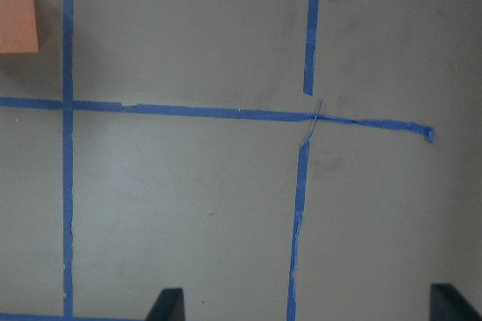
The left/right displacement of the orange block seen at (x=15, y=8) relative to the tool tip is twenty-five centimetres to the left.
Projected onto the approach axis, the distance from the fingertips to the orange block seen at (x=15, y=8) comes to twenty-two centimetres.
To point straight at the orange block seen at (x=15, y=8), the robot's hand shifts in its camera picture up.
